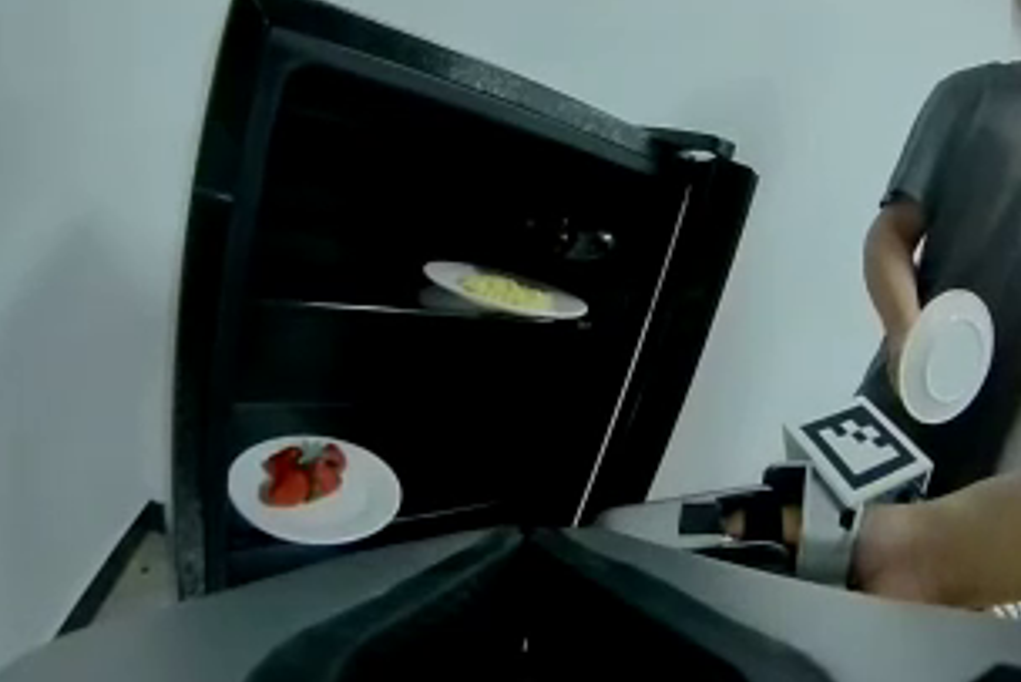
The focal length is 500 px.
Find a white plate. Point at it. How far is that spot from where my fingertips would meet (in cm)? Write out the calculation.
Where the fingertips would meet: at (557, 510), depth ≈ 11.0 cm
White plate: at (445, 273), depth ≈ 45.6 cm
Forward = object depth - fingertip depth = 45.6 - 11.0 = 34.6 cm
Right of the fingertips ≈ -7.9 cm
Down from the fingertips ≈ -5.7 cm
Total distance = √(forward² + right² + down²) = √(34.6² + (-7.9)² + (-5.7)²) = 35.9 cm
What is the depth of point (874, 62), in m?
1.125
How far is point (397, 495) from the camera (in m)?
0.446
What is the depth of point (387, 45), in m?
0.263
